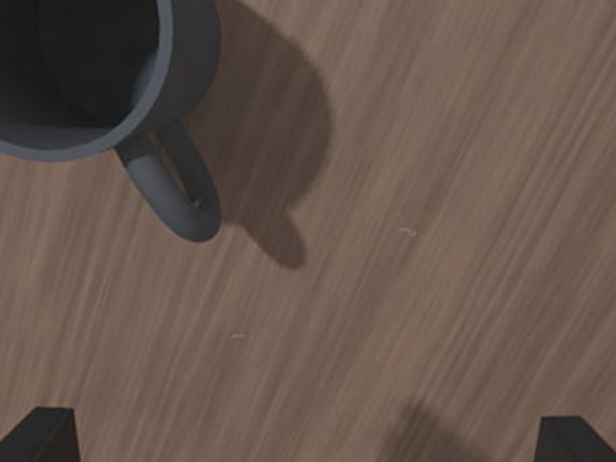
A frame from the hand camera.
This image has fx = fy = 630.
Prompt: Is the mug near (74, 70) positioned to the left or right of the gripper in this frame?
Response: Left

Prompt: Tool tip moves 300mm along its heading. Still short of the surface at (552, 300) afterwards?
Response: Nope

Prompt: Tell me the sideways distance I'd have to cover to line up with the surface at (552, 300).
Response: Right 95mm

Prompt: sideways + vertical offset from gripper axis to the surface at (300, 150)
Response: Left 3mm / up 27mm

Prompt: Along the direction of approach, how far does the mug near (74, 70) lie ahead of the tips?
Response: Roughly 146mm

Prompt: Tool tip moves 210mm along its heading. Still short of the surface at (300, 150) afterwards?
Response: Nope

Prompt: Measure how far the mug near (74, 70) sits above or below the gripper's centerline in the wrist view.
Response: Up 55mm

